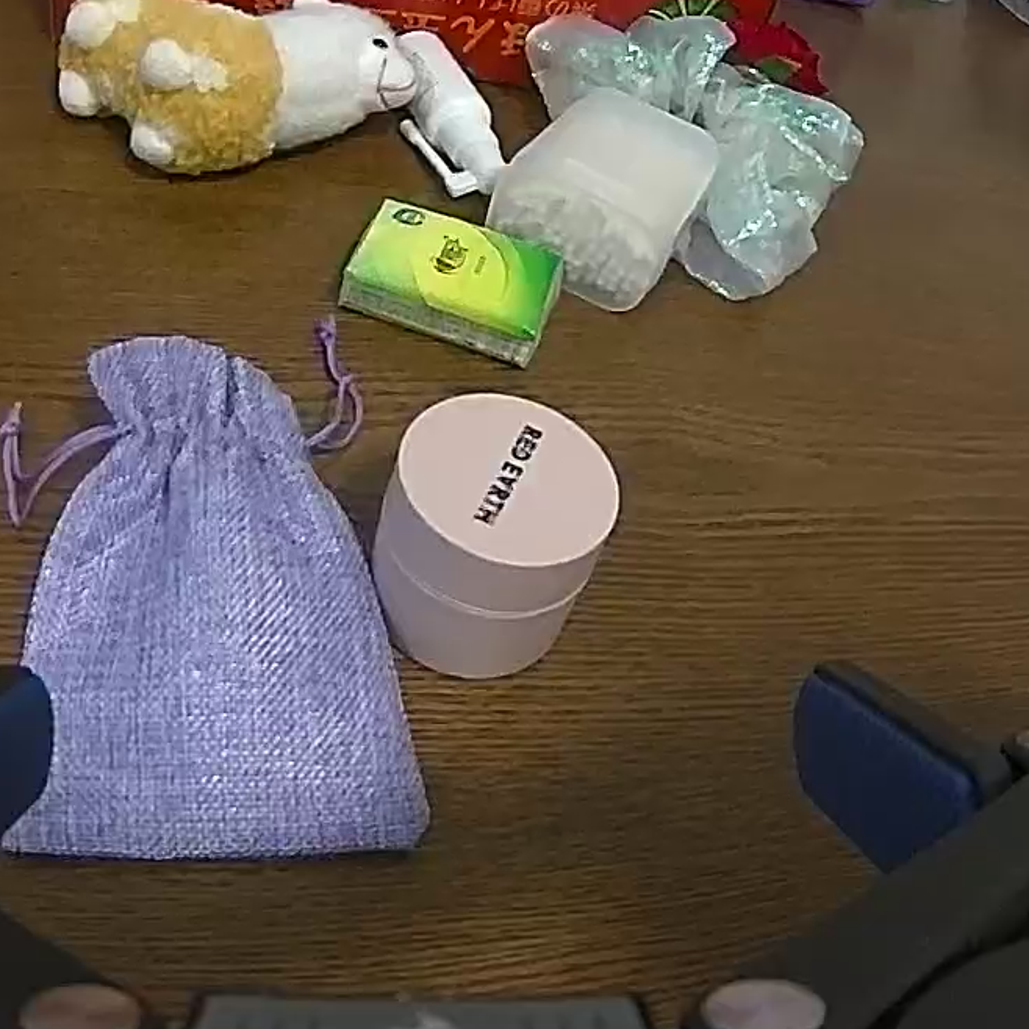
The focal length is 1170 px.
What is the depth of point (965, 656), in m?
0.336
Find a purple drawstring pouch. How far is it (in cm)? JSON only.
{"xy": [211, 620], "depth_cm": 26.5}
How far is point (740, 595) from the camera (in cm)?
33.7
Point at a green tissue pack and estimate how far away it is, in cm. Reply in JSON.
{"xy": [454, 279], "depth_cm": 38.2}
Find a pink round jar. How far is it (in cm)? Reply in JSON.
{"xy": [496, 534], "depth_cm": 26.8}
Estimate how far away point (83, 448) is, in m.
0.323
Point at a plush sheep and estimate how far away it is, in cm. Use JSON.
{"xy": [219, 72], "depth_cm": 39.4}
